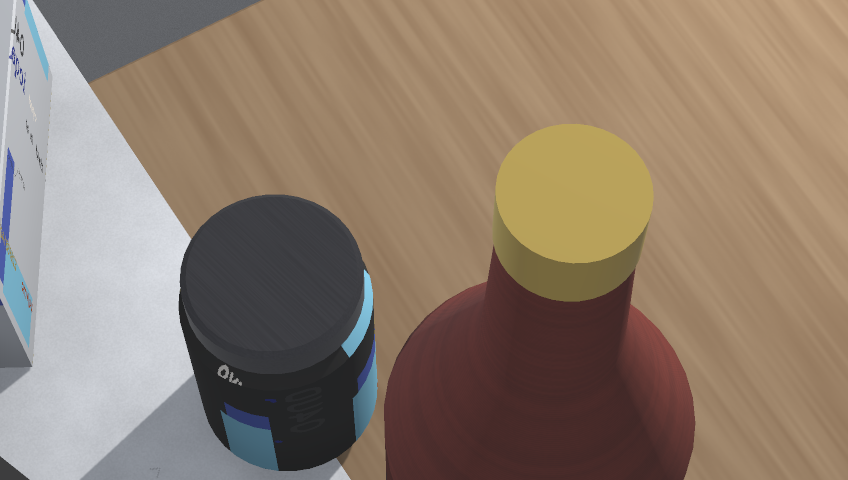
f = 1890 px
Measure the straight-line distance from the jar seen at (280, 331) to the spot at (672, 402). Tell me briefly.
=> My estimate is 15.9 cm.
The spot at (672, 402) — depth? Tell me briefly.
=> It's roughly 44.3 cm from the lens.
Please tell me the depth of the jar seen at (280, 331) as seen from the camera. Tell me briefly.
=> About 56.5 cm from the camera.
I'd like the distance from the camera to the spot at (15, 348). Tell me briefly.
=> The depth is 65.1 cm.
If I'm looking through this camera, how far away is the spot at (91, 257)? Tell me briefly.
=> The depth is 68.6 cm.
